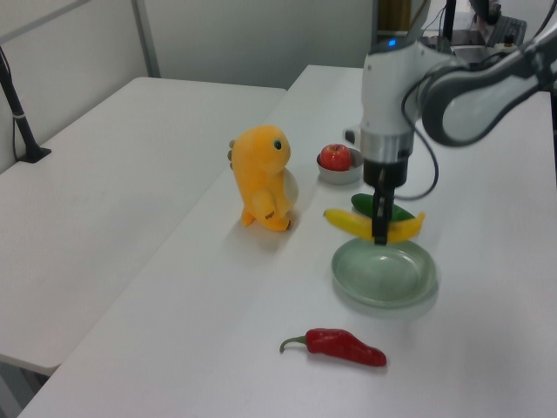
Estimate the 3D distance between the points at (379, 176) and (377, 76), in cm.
17.1
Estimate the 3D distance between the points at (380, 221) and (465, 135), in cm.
22.4
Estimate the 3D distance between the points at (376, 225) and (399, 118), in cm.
20.0
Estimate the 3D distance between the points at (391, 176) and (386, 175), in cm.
0.7
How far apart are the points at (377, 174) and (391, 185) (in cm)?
3.1
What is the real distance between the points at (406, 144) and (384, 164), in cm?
5.9
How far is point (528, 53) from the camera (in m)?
0.701
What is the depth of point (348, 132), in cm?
92.2
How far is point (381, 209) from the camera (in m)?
0.891
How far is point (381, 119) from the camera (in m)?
0.828
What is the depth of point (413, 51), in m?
0.781
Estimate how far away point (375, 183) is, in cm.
89.4
